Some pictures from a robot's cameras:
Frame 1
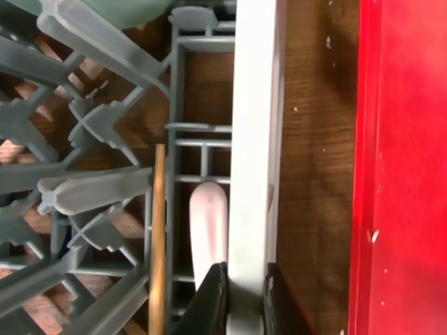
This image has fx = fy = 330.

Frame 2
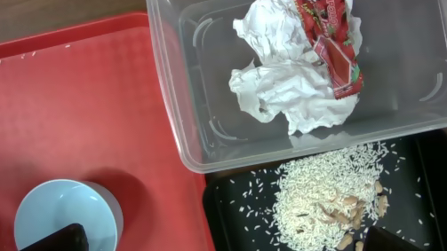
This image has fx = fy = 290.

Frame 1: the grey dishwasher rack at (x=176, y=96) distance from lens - 170 mm.
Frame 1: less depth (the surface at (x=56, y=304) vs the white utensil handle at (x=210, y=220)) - The white utensil handle at (x=210, y=220).
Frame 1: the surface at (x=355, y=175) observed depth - 169 mm.
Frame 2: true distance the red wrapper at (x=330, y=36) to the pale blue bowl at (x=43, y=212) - 386 mm.
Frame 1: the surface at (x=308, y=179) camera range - 173 mm.
